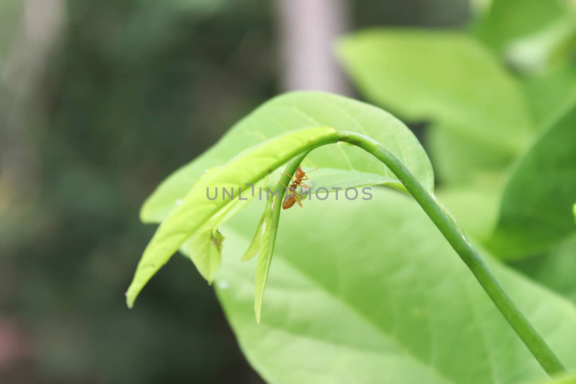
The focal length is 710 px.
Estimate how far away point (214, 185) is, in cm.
10.3
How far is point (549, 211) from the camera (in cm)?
17.8
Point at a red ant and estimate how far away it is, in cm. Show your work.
Position in the image: (295, 185)
Opposite edges: (286, 209), (309, 158)
Apparent size = √((309 − 286)² + (209 − 158)²) = 56 px
True size ≈ 1.1 cm
Distance = focal length × true size / apparent size = 710 × 1.1 / 56 = 13.9 cm
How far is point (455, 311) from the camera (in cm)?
15.1
